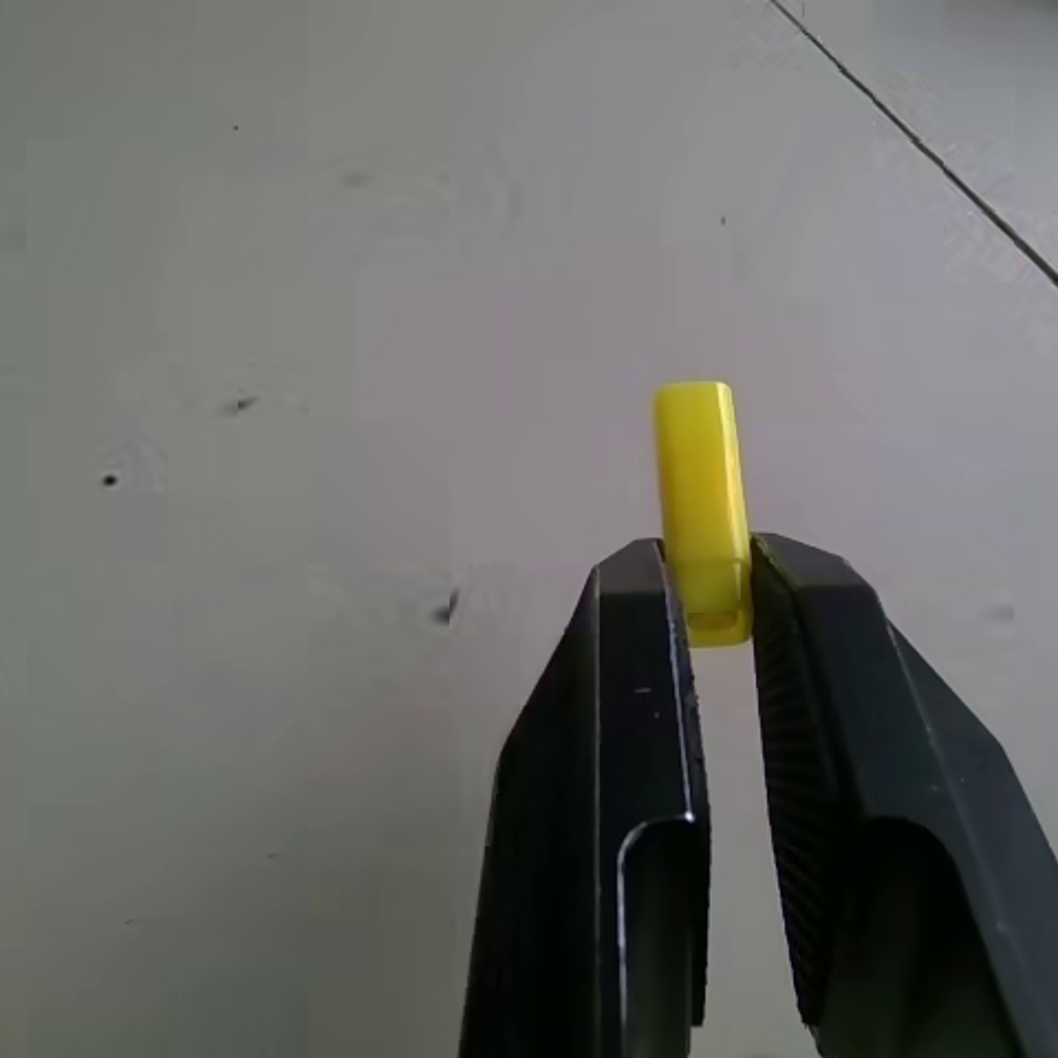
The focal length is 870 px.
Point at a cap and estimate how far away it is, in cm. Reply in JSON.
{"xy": [699, 499], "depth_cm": 9.6}
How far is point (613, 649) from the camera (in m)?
0.071
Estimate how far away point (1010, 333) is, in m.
0.206
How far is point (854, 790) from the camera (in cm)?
6.0
